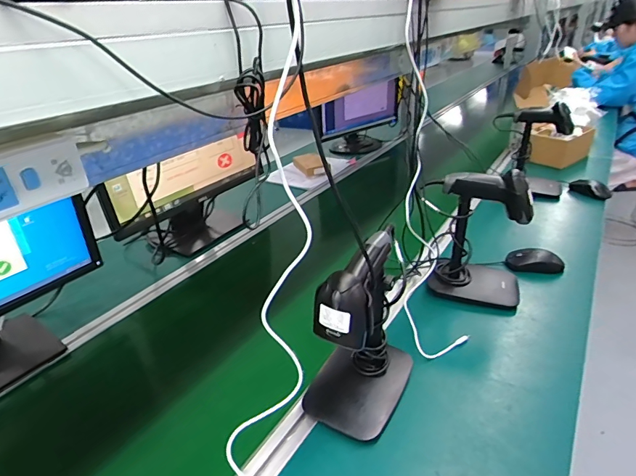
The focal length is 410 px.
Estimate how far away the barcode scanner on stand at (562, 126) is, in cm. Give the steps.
Endpoints: (555, 103), (555, 199)
True span ≈ 27.2 cm
Apparent span = 199 − 103 = 96 px
Depth = focal length × true span / apparent span = 410 × 27.2 / 96 = 116.2 cm
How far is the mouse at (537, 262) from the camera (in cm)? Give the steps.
Endpoints: (504, 259), (564, 264)
True span ≈ 12.8 cm
Apparent span = √((564 − 504)² + (264 − 259)²) = 60 px
Depth = focal length × true span / apparent span = 410 × 12.8 / 60 = 87.5 cm
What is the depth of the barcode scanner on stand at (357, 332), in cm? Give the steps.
Endpoints: (387, 226), (361, 442)
True span ≈ 29.2 cm
Apparent span = √((387 − 361)² + (442 − 226)²) = 218 px
Depth = focal length × true span / apparent span = 410 × 29.2 / 218 = 54.9 cm
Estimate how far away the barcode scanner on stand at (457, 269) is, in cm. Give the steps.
Endpoints: (513, 168), (491, 307)
True span ≈ 25.7 cm
Apparent span = √((513 − 491)² + (307 − 168)²) = 141 px
Depth = focal length × true span / apparent span = 410 × 25.7 / 141 = 74.7 cm
